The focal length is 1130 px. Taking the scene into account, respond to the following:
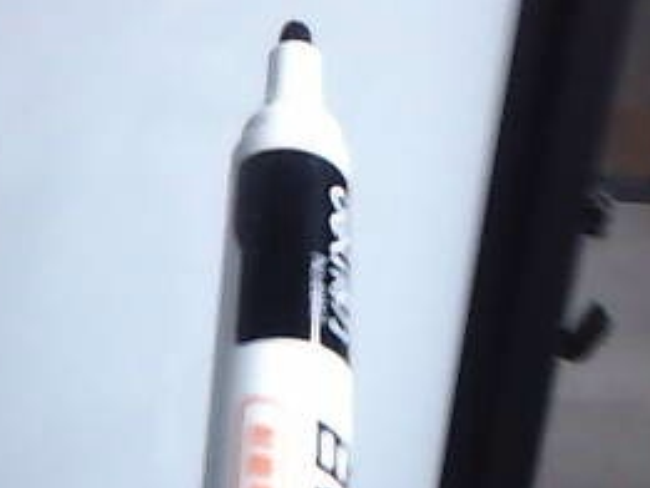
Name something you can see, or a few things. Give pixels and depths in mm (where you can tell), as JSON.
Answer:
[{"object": "whiteboard", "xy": [13, 165], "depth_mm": 416}, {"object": "marker pen", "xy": [282, 439]}]

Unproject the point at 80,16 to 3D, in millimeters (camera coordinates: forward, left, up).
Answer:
(399, 83, 78)

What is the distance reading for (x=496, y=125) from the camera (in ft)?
1.367

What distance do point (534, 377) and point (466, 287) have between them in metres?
0.044

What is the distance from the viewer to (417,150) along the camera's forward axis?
42.0 centimetres

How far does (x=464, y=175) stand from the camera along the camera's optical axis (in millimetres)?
425

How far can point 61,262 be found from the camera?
43.0cm

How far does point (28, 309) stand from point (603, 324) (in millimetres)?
224

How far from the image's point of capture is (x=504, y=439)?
44.7 cm

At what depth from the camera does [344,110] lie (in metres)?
0.414

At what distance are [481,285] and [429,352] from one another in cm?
3.6

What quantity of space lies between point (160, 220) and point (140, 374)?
0.065 m

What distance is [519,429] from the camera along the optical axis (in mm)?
444

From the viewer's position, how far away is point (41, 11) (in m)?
0.398

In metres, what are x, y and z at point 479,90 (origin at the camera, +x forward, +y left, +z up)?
(0.413, -0.056, 0.056)
